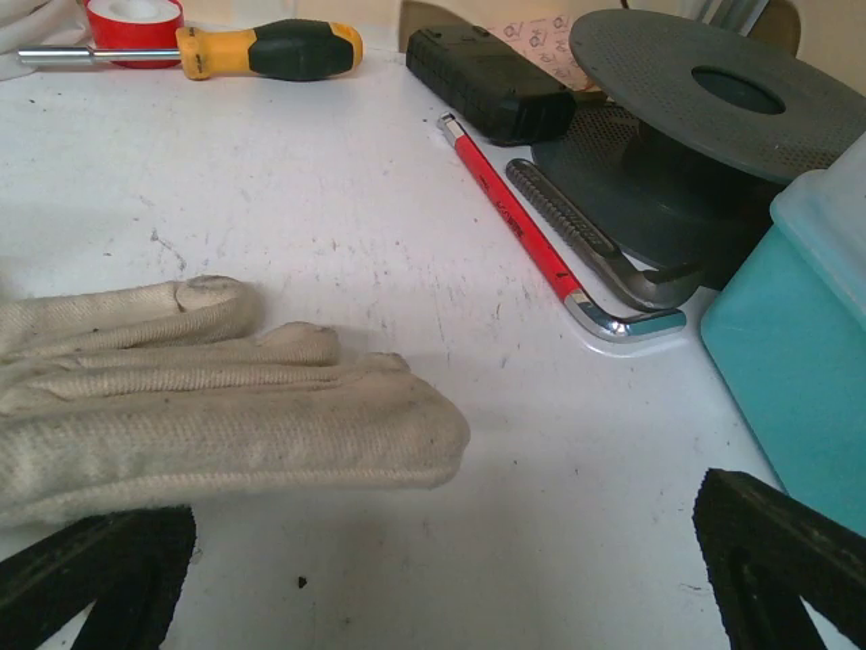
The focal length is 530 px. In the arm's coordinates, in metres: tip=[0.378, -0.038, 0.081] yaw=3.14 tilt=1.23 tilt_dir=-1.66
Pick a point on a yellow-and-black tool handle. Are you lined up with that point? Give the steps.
Yellow-and-black tool handle: at (292, 50)
Where the gripper would land if lowered straight down: (377, 612)
Gap right in the picture ≈ -0.077 m
Gap up in the picture ≈ 0.287 m
Picture right, in the arm's axes = (cos(yaw), sin(yaw)) = (cos(3.14), sin(3.14)) = (-1.000, 0.002)
Picture up, in the arm's axes = (-sin(yaw), cos(yaw)) = (-0.002, -1.000)
Move = gap right × picture right + gap up × picture up = -0.077 × (-1.000, 0.002) + 0.287 × (-0.002, -1.000) = (0.076, -0.287) m
New position = tip + move = (0.378, -0.038) + (0.076, -0.287) = (0.454, -0.325) m
Distance to move = √(0.076² + (-0.287)²) = 0.297 m
Lined up (within 0.02 m)? 0.297 ≥ 0.02, so no
